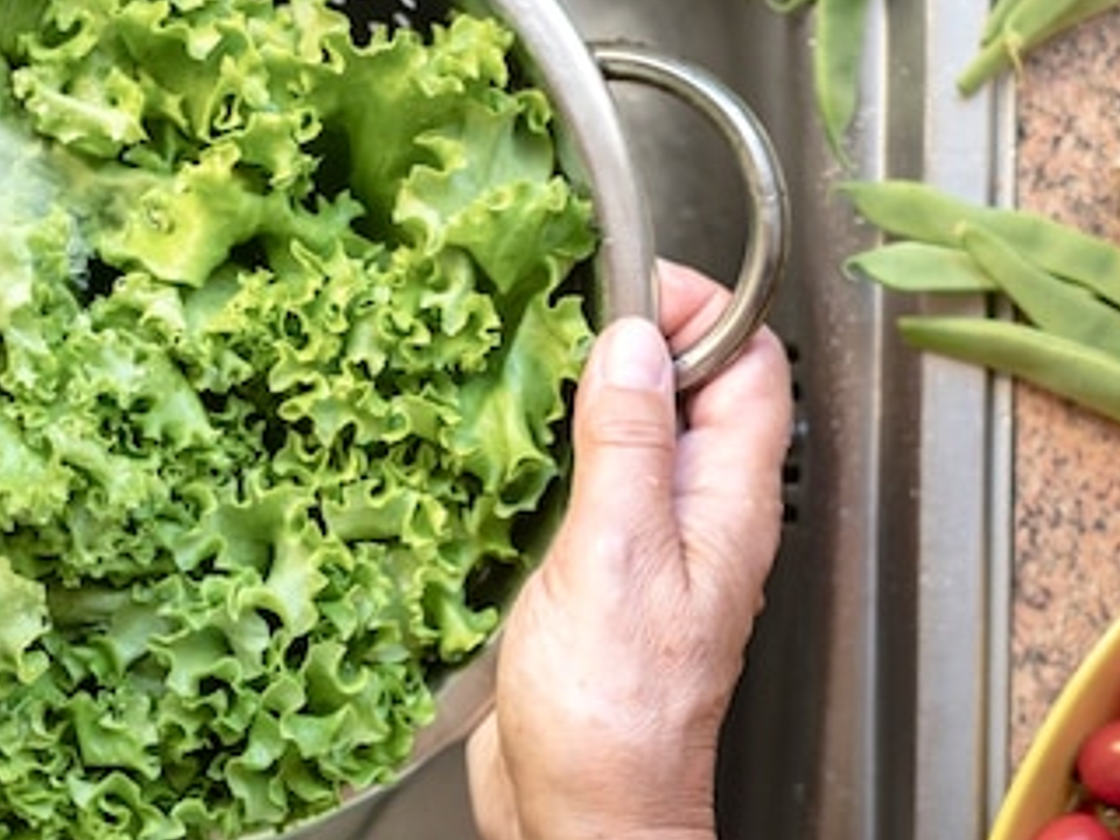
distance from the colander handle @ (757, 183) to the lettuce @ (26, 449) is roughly 181 millimeters
